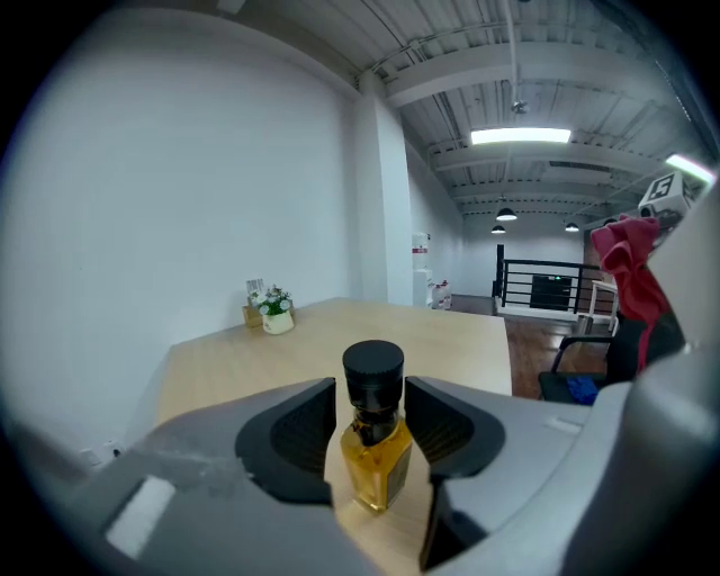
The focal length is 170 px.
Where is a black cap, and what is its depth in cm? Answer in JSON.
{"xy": [374, 362], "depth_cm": 9.3}
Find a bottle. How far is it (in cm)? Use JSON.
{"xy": [376, 444], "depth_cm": 9.5}
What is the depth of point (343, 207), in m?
1.245
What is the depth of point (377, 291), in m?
1.422
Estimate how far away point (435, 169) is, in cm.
265.6
